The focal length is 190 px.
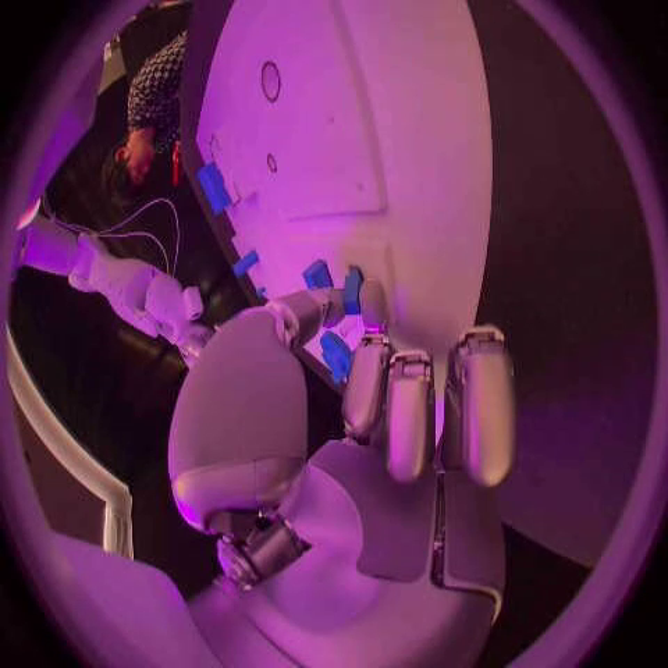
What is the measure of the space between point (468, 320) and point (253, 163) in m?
0.199

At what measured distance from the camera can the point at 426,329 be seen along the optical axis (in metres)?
0.117

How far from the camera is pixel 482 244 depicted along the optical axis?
0.066 m

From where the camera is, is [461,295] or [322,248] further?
[322,248]

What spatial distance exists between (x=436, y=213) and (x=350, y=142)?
50 millimetres

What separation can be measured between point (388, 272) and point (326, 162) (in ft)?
0.209

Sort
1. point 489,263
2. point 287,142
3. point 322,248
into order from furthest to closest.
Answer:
point 322,248 → point 287,142 → point 489,263

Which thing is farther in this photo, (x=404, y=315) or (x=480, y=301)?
(x=404, y=315)

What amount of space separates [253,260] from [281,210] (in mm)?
113

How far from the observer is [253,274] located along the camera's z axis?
1.033 feet

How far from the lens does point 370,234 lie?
0.107 meters

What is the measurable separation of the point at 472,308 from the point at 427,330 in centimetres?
3.5

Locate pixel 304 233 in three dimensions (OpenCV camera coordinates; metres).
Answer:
(-0.027, -0.068, 0.151)

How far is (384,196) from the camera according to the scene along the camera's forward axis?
0.085 meters

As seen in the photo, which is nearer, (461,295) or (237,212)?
(461,295)

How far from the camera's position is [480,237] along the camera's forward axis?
2.54 inches

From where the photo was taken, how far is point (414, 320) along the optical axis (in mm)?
121

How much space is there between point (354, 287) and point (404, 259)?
0.119ft

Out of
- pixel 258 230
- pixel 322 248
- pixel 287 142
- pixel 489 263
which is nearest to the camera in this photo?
pixel 489 263

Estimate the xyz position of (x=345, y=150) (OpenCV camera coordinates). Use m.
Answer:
(0.005, -0.074, 0.078)

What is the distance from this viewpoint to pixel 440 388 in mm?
138

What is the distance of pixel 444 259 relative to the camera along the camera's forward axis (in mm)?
84

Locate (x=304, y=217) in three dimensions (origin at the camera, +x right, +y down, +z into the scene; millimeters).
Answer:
(-26, -74, 140)
